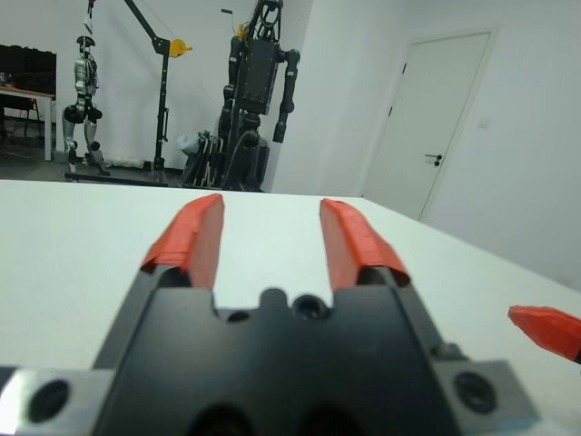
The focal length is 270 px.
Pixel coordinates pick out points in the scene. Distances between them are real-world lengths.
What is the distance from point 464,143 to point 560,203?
83.2 cm

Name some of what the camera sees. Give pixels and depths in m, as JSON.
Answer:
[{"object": "white door", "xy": [446, 136], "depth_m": 2.419}]

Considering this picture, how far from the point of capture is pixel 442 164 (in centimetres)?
241.9

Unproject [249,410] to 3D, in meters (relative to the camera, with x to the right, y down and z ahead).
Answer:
(-0.004, 0.028, 0.043)

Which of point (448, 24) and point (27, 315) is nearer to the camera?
point (27, 315)

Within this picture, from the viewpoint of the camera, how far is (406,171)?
9.028 feet

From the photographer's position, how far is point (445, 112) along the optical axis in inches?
95.86

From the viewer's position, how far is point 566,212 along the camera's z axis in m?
1.67

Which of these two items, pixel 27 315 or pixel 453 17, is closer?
pixel 27 315

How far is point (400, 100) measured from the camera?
287.5 centimetres

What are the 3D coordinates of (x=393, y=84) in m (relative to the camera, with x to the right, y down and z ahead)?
(1.299, -1.558, 2.938)

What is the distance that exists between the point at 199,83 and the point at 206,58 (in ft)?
0.85

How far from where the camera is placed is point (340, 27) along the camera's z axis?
99.57 inches

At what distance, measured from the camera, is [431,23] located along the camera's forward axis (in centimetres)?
257.7

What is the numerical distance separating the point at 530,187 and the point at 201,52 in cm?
314.0

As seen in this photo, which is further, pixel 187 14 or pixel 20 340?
pixel 187 14

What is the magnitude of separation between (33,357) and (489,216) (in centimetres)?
263.2

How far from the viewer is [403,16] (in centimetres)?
275.1
